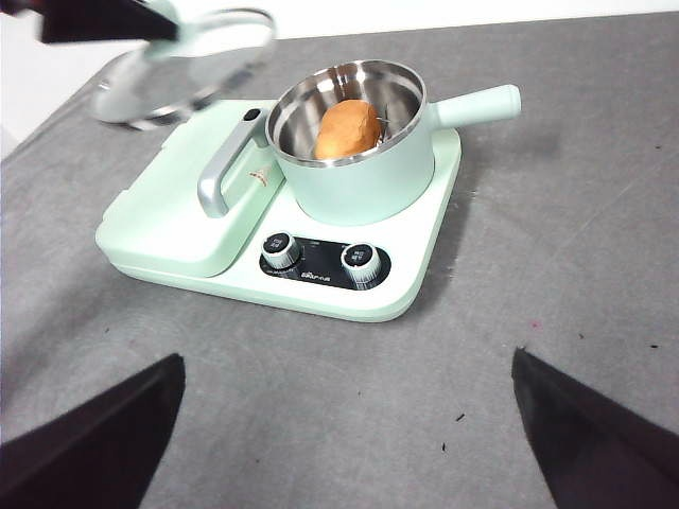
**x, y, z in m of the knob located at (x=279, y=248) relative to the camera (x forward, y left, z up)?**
(0.449, 0.064, 0.004)

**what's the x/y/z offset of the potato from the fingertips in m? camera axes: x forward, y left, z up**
(0.317, -0.001, 0.146)

